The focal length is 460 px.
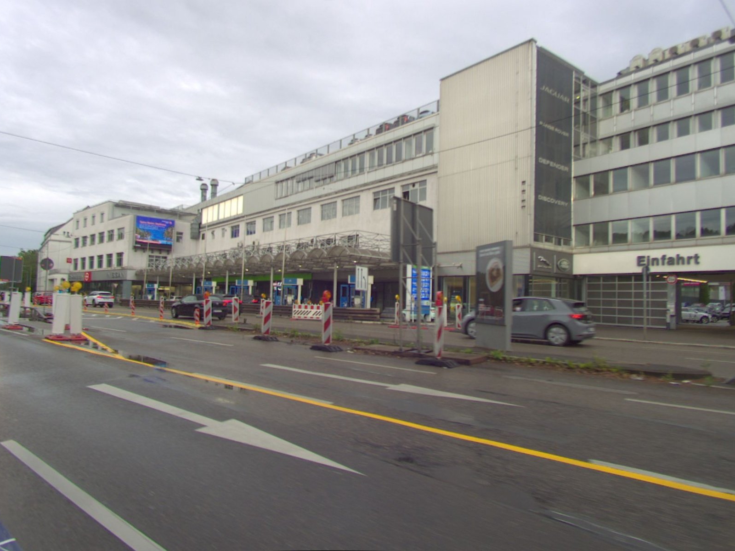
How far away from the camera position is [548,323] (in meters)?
14.9

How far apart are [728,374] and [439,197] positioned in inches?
1156

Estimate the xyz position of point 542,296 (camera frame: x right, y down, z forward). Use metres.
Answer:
(5.59, 0.65, 15.23)

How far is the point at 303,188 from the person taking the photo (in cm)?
5425

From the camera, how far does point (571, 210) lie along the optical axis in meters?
35.0

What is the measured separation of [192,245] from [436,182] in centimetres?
5033

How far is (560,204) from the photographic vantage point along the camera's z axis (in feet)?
112

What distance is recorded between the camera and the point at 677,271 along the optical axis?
30404 millimetres

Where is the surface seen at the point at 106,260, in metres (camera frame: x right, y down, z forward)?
(-43.57, -2.49, 73.16)

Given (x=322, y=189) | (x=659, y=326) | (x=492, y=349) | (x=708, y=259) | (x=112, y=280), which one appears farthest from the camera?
(x=112, y=280)

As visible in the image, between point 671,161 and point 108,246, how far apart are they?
7437cm

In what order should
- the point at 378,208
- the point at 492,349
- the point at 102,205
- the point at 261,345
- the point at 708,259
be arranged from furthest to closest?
1. the point at 102,205
2. the point at 378,208
3. the point at 708,259
4. the point at 261,345
5. the point at 492,349

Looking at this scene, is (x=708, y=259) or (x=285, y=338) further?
(x=708, y=259)

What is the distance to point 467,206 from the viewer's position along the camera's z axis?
35075 millimetres

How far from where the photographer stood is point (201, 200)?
74.9 m

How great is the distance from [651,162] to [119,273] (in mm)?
68029

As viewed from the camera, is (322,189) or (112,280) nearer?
(322,189)

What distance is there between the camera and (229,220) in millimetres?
65313

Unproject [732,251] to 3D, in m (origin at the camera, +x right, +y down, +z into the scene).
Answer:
(20.60, -1.31, 27.68)

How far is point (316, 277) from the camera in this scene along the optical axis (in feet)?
160

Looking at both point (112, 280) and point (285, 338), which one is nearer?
point (285, 338)

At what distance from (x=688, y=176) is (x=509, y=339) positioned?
100 feet

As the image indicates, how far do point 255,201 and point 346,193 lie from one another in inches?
753
